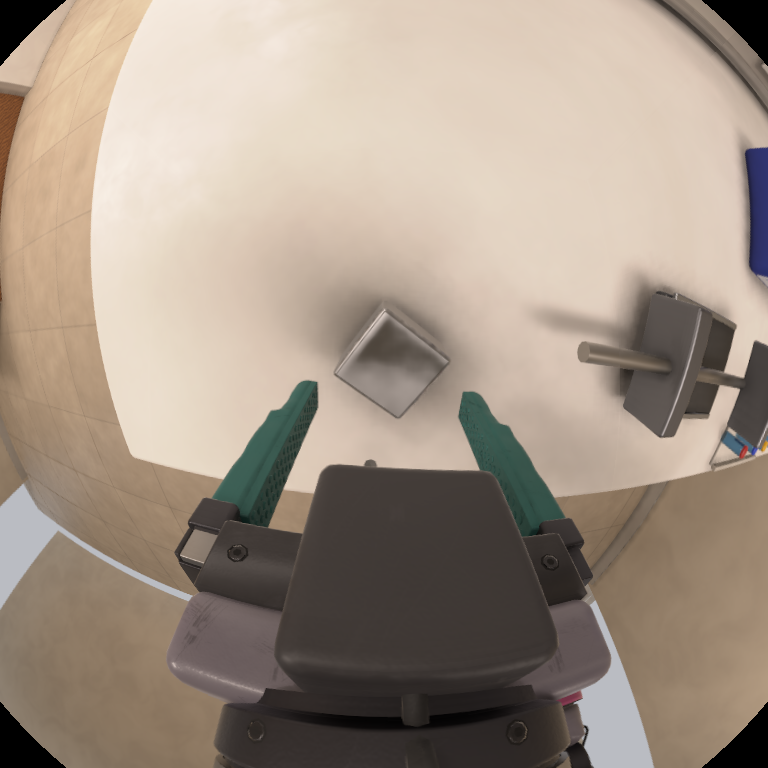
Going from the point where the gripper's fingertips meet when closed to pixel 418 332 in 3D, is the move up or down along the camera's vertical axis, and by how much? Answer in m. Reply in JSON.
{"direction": "up", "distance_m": 0.040}

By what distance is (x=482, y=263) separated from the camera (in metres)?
0.193

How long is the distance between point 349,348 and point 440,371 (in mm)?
60

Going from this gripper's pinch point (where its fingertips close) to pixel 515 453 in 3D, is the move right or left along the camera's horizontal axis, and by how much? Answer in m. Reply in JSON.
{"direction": "right", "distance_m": 0.049}

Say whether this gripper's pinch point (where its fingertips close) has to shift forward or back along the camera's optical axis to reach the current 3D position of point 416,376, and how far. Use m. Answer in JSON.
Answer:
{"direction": "forward", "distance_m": 0.019}

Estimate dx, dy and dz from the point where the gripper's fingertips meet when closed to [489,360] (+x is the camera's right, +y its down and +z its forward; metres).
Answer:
(0.078, -0.027, 0.053)

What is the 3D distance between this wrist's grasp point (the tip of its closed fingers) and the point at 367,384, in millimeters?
27

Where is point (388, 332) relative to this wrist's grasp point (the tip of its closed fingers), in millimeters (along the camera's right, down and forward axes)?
(-1, -39, 8)

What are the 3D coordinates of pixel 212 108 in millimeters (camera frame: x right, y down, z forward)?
(-138, -222, 139)

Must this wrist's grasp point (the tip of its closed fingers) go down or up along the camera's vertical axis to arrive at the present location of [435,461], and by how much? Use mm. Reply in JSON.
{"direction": "down", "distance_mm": 60}

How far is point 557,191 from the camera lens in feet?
0.548

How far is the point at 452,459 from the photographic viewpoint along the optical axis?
258 mm

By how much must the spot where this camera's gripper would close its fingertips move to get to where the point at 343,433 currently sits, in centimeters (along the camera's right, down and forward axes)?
(-3.7, 3.3, 8.1)

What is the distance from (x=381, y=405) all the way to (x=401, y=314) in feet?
0.199

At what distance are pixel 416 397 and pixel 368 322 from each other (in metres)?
0.058

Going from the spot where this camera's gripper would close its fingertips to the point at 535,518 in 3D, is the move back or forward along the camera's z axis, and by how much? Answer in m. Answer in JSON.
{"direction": "back", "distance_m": 0.091}

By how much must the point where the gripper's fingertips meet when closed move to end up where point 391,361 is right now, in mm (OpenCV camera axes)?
(1, -23, 15)

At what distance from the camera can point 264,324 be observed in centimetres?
21.3

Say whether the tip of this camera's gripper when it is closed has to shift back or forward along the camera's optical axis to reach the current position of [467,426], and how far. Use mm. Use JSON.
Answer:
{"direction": "back", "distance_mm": 19}

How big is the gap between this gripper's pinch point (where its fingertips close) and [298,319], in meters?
0.097
